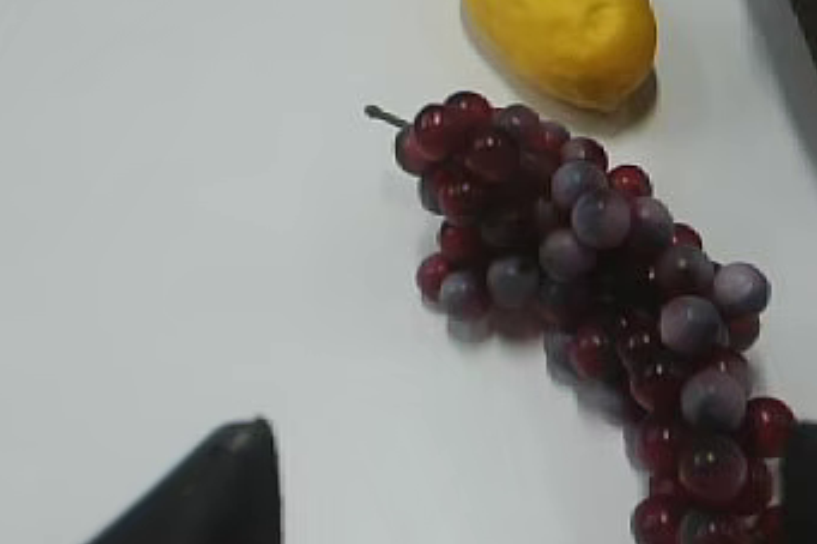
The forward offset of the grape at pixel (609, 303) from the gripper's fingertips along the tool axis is 24.5cm.
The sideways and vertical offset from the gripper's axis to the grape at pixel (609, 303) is 3.2cm right and 10.0cm down.
